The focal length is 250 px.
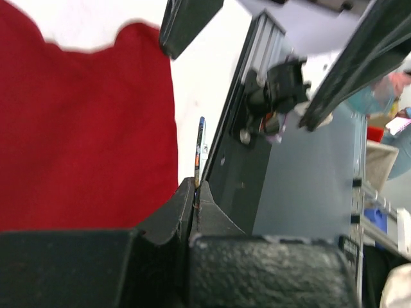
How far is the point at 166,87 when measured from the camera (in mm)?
445

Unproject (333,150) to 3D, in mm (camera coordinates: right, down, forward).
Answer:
(393, -18, 763)

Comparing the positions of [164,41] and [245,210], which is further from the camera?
[245,210]

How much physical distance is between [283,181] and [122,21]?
0.468 m

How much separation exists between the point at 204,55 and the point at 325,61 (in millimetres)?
233

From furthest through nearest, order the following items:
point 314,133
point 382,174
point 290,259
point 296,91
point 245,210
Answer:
point 382,174, point 314,133, point 245,210, point 296,91, point 290,259

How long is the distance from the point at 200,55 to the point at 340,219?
58.8 cm

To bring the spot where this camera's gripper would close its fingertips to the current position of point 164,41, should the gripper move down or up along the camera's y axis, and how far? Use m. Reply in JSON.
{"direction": "up", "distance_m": 0.079}

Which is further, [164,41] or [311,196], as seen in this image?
[311,196]

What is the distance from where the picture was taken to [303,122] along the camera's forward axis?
118 mm

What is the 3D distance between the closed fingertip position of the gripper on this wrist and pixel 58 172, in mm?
257

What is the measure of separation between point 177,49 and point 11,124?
0.904 feet

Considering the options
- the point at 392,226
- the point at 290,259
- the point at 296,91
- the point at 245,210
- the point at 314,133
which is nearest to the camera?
the point at 290,259

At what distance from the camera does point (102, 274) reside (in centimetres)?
3.0

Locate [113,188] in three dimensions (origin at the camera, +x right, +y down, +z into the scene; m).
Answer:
(-0.131, 0.045, 0.363)

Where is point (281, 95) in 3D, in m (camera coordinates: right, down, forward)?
(0.139, -0.111, 0.452)

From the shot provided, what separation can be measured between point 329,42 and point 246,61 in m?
0.290

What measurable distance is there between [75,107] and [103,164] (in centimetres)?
9.0

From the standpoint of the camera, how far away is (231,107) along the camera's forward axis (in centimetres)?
53.6

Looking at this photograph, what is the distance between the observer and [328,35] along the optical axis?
2.238ft

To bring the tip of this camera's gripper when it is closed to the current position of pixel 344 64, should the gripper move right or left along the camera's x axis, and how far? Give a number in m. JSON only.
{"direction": "right", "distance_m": 0.064}

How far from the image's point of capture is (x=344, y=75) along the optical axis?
0.346 ft

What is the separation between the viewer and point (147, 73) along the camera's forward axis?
0.426 meters

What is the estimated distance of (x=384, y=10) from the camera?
0.097m

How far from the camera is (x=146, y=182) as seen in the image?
1.289 feet

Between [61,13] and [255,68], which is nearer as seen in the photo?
[61,13]

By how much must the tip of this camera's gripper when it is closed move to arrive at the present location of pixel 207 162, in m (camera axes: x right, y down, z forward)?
(0.010, -0.006, 0.326)
